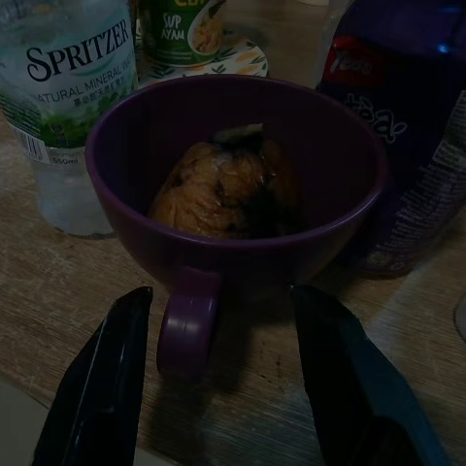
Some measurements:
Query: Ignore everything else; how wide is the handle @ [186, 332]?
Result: 1.3 cm
